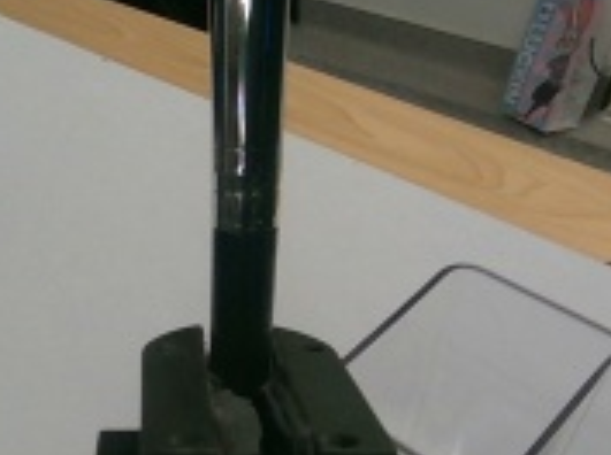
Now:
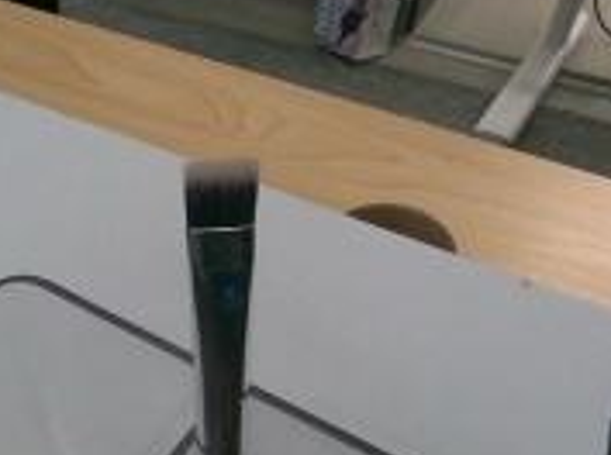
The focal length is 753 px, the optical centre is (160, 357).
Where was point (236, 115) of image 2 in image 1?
[495, 173]
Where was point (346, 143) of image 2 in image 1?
[599, 206]
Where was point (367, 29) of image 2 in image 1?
[561, 102]
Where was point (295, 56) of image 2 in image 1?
[481, 123]
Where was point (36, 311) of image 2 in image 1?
[472, 289]
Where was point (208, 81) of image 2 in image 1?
[469, 142]
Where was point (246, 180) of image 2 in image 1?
moved
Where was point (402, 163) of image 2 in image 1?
out of view
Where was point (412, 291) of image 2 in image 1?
out of view
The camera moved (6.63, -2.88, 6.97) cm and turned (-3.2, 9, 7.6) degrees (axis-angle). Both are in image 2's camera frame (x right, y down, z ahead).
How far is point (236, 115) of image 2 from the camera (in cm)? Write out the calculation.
In image 1: (495, 173)
Lens distortion: small
Without the rotation = (495, 173) rotated by (3.2, -9, -7.6) degrees = (338, 105)
Parallax in x = 338 - 236 = 102 px
Pixels from centre = 338 - 160 = 178 px
Depth = (focal length × move right - pixels from centre × move ahead) / parallax = (753 × 6.63 - 178 × 6.97) / 102 = (4992.39 - 1240.66) / 102 = 3751.73 / 102 = 36.8 cm
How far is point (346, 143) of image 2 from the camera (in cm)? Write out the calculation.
In image 1: (599, 206)
Lens distortion: small
Without the rotation = (599, 206) rotated by (3.2, -9, -7.6) degrees = (433, 128)
Parallax in x = 433 - 346 = 87 px
Pixels from centre = 433 - 160 = 273 px
Depth = (focal length × move right - pixels from centre × move ahead) / parallax = (753 × 6.63 - 273 × 6.97) / 87 = (4992.39 - 1902.81) / 87 = 3089.58 / 87 = 35.5 cm
